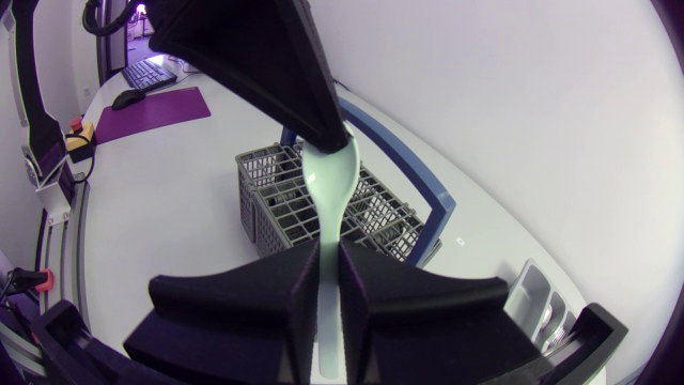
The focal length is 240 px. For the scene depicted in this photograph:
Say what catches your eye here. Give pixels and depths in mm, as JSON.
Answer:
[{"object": "pale green spoon", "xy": [328, 187], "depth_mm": 99}, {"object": "cutlery basket", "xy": [280, 209], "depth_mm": 233}]

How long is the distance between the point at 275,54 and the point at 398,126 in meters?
0.741

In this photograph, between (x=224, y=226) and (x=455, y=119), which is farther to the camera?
(x=455, y=119)

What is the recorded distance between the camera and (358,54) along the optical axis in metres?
0.844

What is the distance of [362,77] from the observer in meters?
0.868

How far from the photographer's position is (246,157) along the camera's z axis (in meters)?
0.282

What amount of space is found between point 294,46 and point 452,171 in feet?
2.159

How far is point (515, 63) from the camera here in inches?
16.96

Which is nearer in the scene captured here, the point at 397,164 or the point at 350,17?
the point at 397,164

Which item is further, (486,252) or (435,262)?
(486,252)

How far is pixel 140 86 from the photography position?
23.69 inches

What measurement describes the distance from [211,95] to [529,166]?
0.939 metres

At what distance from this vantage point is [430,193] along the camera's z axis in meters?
0.156

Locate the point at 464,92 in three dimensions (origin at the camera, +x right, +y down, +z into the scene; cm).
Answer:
(37.3, -24.8, 58.1)

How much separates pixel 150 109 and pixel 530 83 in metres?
1.020

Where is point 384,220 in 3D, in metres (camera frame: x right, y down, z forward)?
(0.056, 0.043, 0.254)

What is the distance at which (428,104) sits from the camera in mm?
689

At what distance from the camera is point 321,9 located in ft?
3.009
